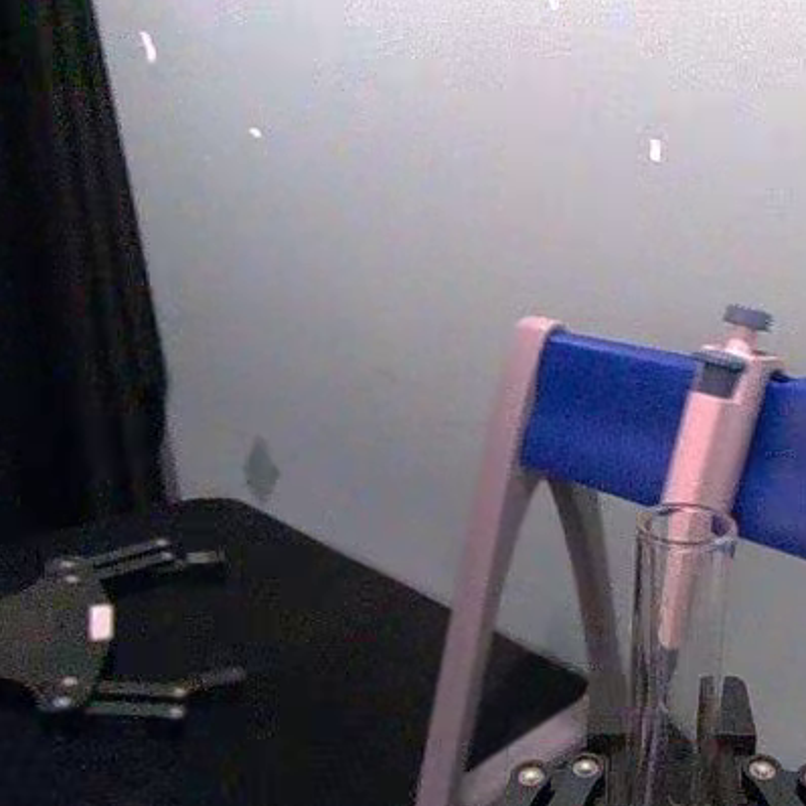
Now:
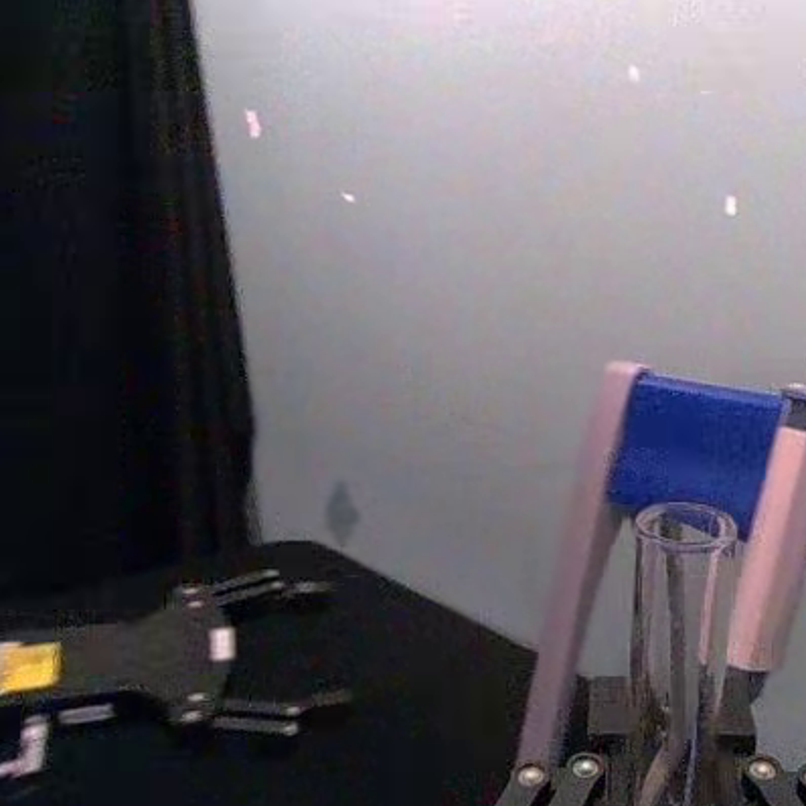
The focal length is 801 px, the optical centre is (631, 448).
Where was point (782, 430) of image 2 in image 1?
[696, 394]
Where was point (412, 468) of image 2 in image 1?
[330, 424]
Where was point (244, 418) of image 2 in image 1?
[153, 369]
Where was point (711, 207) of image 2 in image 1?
[635, 152]
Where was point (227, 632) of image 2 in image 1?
[107, 609]
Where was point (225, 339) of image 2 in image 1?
[129, 285]
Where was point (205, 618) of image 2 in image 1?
[82, 594]
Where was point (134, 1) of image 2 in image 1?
out of view
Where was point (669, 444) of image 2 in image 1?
[583, 406]
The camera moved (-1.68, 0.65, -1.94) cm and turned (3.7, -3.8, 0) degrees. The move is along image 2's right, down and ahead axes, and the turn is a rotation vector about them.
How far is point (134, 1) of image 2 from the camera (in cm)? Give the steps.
Match in image 1: out of view, so can't triangulate
Depth by eye ≈ 85.8 cm
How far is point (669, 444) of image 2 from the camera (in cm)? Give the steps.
Match in image 1: (583, 406)
Lens distortion: small
With the camera's turn undone = (583, 406) rotated by (-3.7, 3.8, 0) degrees = (636, 458)
Shift in x = 636 − 669 = -33 px
Pixels from centre = 636 − 631 = 5 px
Depth = (focal length × move right − pixels from centre × move ahead) / shift = (801 × (-1.68) − 5 × (-1.94)) / (-33) = (-1345.68 − (-9.7)) / (-33) = -1335.98 / (-33) = 40.5 cm
